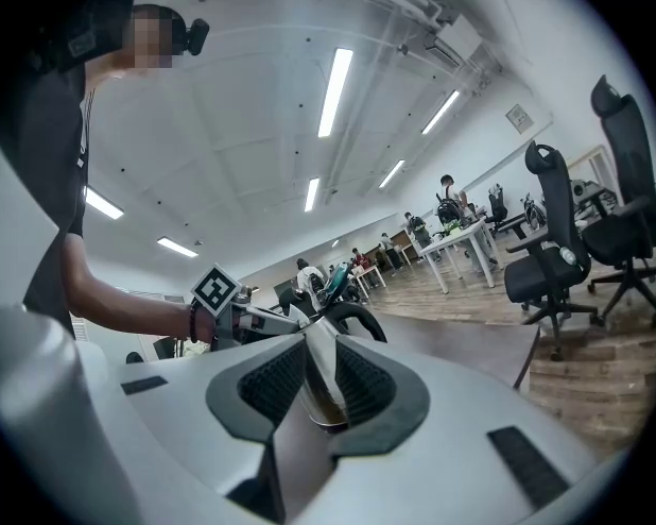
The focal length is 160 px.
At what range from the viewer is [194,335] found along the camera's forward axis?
0.217 m

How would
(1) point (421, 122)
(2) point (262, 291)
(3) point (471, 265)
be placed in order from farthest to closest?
(2) point (262, 291)
(1) point (421, 122)
(3) point (471, 265)

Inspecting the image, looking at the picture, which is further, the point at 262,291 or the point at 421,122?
the point at 262,291

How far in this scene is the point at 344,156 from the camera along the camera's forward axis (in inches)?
137.35

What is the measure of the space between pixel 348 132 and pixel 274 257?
3.890 metres

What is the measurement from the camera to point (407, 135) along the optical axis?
3.365 metres

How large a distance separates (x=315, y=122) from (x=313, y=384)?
360.4 centimetres

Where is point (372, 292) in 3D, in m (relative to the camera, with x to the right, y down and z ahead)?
(1.396, 0.962, 4.959)

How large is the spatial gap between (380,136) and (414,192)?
2557 millimetres

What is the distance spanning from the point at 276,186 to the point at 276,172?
47.4 cm

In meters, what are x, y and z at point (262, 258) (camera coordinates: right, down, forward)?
(-1.987, -0.107, 4.656)

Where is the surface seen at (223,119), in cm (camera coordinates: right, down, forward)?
(-162.3, -222.7, 167.9)

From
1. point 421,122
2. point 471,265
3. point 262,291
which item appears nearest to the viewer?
point 471,265

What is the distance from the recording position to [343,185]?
4.820 meters

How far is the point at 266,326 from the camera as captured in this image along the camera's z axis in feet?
0.833

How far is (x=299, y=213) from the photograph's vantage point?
201.42 inches

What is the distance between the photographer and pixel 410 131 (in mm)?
3223

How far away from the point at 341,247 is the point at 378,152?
11.243ft

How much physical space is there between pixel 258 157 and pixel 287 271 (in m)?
3.849

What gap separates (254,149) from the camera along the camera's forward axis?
8.188ft

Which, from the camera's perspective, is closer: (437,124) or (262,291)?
(437,124)

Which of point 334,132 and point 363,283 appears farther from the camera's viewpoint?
point 363,283

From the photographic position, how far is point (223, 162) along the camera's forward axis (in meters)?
2.413
